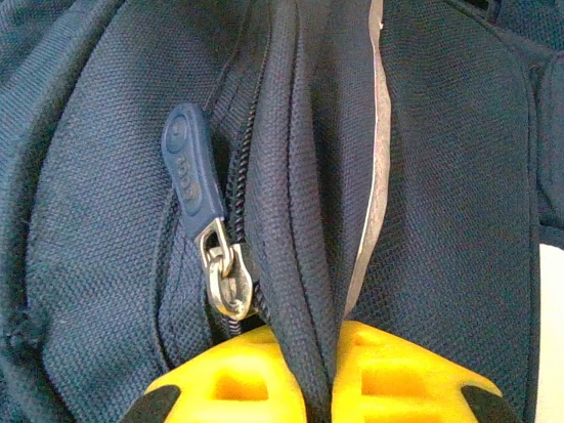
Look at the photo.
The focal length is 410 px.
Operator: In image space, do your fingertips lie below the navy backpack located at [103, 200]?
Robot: Yes.
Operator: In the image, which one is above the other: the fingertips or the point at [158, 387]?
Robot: The fingertips.
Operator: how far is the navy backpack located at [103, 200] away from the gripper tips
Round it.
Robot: 6 centimeters.
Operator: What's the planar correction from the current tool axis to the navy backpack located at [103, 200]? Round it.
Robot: Left: 5 centimeters / up: 3 centimeters.
